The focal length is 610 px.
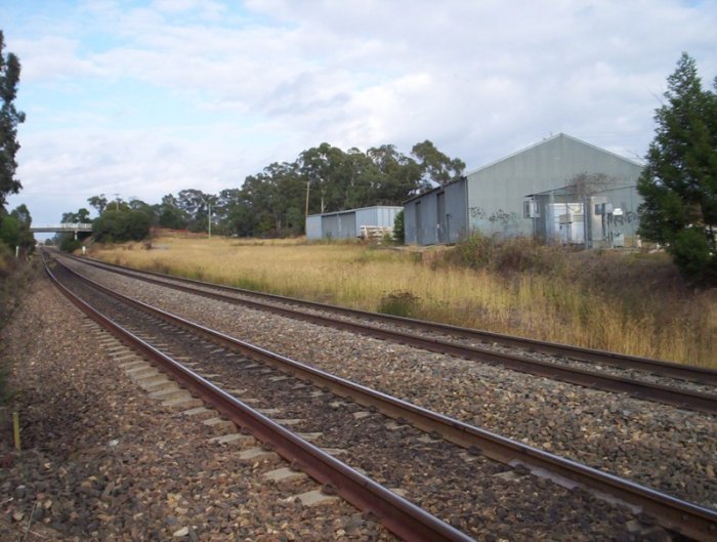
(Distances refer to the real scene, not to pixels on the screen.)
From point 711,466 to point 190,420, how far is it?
196 inches

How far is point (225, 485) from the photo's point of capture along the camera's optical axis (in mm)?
4840

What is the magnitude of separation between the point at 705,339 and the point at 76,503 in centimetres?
930

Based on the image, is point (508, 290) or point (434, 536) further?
point (508, 290)

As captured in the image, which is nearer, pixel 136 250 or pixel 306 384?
pixel 306 384

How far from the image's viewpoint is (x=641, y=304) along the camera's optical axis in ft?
39.5

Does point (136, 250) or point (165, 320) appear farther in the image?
point (136, 250)

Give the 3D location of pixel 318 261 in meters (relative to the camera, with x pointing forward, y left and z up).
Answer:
(32.69, 2.16, 0.49)

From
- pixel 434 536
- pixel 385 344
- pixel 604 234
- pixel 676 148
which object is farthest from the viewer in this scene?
pixel 604 234

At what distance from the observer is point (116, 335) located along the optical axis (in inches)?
495

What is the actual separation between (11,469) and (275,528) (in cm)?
253

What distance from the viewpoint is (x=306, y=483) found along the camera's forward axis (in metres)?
4.85

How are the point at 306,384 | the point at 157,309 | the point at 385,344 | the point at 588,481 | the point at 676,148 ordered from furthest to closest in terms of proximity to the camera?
1. the point at 157,309
2. the point at 676,148
3. the point at 385,344
4. the point at 306,384
5. the point at 588,481

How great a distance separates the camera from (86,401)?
7680mm

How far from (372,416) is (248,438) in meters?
1.41

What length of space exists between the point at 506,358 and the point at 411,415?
3004 mm

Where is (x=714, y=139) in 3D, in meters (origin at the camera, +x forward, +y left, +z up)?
(13.06, -7.58, 2.79)

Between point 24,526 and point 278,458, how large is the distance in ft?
6.49

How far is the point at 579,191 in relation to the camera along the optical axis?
24094mm

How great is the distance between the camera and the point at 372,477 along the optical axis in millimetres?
4957

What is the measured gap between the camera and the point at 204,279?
1222 inches

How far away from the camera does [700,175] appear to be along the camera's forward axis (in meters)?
12.8

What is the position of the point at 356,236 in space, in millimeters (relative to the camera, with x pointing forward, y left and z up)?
(62250, 156, 3535)
